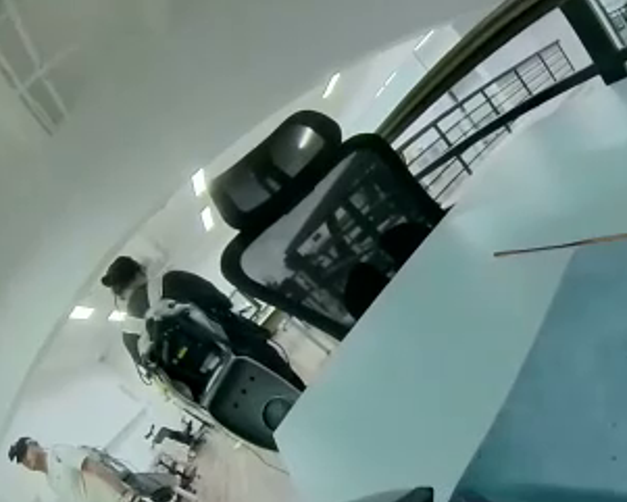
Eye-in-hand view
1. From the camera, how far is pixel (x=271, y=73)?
Approximately 325.2 centimetres.
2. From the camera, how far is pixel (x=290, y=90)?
Approximately 340.6 centimetres.
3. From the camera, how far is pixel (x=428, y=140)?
Approximately 420.3 centimetres.
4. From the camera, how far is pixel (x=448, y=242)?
Approximately 37.6 centimetres.
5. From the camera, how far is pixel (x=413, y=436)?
Approximately 15.8 centimetres.
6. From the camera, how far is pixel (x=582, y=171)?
Approximately 23.6 centimetres.
